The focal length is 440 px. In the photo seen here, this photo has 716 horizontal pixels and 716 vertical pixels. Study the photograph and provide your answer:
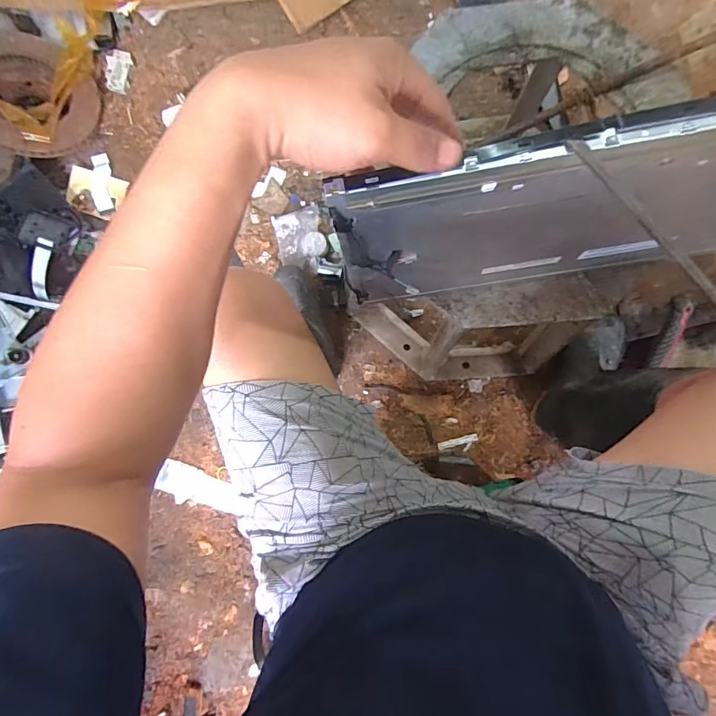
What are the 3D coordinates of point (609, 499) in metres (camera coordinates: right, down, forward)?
(0.245, 0.139, 0.431)

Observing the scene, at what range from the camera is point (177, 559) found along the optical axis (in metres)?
0.87

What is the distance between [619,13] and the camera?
80.2 cm

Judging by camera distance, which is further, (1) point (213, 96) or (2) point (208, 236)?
(2) point (208, 236)

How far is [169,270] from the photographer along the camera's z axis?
216 mm

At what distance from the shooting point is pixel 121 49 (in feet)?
3.13

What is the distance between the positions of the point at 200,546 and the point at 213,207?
0.85 meters

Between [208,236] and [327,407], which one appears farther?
[327,407]

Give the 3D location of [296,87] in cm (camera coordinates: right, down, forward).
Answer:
(-2.8, -12.3, 20.6)

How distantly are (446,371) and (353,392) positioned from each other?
0.19 m

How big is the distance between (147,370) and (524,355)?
29.22 inches

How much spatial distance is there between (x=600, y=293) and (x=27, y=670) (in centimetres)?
58.2

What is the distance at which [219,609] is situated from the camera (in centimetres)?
86.2

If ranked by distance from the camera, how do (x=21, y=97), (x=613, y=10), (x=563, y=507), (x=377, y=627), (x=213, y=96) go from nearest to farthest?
(x=213, y=96), (x=377, y=627), (x=563, y=507), (x=613, y=10), (x=21, y=97)

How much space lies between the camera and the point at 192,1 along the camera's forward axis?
94.4 cm

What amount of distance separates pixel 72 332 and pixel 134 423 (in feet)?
0.17

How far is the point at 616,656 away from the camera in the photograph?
0.819 feet

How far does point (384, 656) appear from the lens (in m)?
0.23

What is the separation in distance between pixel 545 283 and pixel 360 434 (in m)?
0.29

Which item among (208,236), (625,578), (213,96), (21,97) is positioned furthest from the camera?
(21,97)

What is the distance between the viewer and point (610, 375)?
70.9 cm

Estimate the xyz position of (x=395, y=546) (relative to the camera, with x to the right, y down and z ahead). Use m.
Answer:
(0.031, 0.157, 0.362)

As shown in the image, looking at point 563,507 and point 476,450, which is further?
point 476,450
